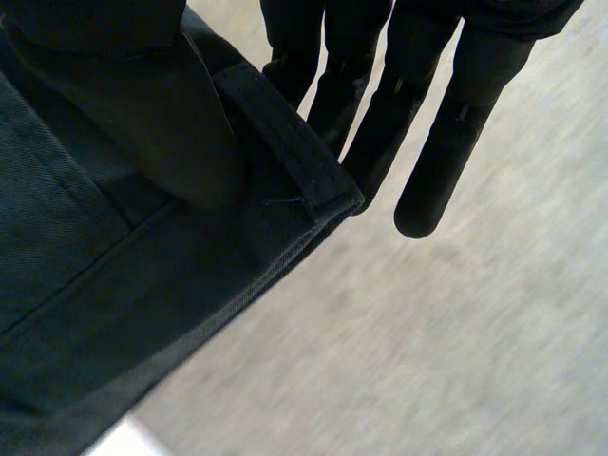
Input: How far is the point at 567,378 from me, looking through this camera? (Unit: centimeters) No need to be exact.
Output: Around 58 cm.
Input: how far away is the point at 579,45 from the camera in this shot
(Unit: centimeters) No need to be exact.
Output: I'd say 68 cm.
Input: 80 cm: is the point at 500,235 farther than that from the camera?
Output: no
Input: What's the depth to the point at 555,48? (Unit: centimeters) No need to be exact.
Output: The camera is 69 cm from the point at 555,48.
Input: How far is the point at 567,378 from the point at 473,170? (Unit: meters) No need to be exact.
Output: Approximately 0.37 m.
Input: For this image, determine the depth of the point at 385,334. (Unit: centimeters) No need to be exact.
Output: Depth: 63 cm.
